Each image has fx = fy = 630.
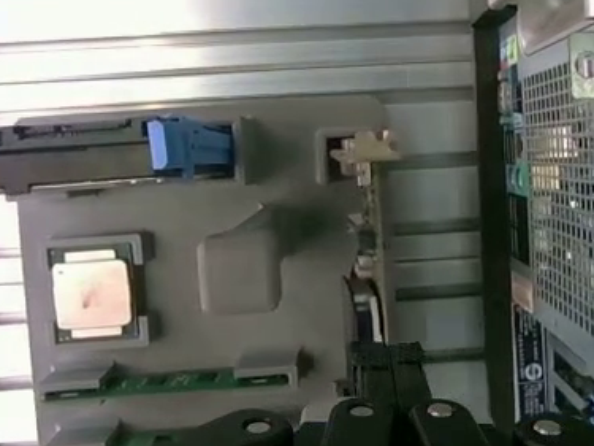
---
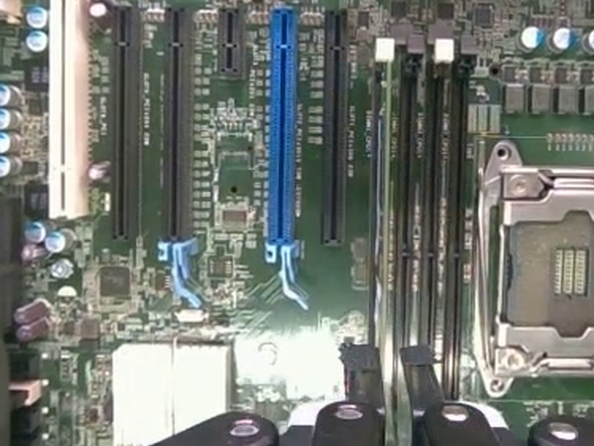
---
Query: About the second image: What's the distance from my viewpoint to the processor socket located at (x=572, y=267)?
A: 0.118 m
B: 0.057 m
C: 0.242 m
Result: C
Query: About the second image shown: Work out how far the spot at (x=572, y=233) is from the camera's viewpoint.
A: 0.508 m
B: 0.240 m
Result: B
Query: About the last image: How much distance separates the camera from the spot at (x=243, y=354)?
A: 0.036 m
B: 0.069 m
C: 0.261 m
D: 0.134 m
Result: C
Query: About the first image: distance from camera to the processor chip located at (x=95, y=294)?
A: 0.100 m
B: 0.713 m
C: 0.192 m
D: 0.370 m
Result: D
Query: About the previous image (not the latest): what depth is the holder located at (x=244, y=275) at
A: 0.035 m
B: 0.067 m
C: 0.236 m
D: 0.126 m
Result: C
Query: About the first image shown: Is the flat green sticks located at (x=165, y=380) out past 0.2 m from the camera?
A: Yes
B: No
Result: A
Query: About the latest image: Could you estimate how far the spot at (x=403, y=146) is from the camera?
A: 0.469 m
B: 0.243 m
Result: B
